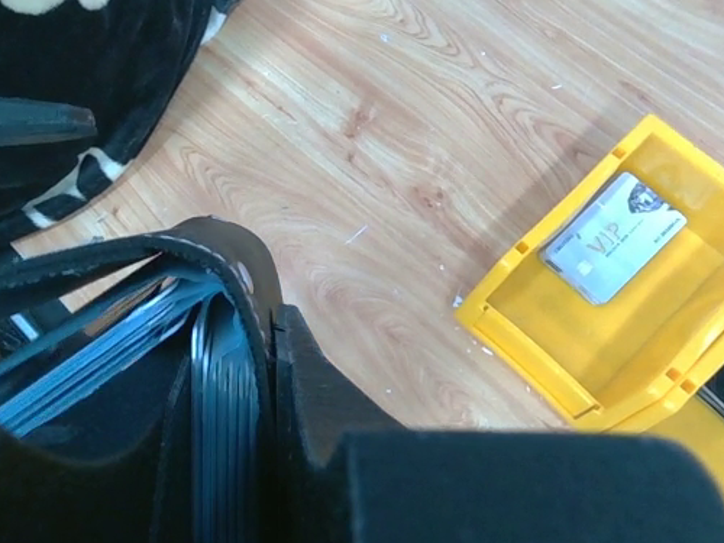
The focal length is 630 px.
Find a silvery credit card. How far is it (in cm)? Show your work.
Location: (627, 222)
Opposite edges: (567, 283), (656, 194)
Size in pixels = sqrt((656 - 567)^2 + (283 - 194)^2) = 126 px
Physical size: about 9.1 cm
Distance = focal length * physical size / size in pixels = 630 * 9.1 / 126 = 45.5 cm
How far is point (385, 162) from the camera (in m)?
0.51
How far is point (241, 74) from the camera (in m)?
0.55
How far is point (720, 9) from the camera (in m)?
0.49
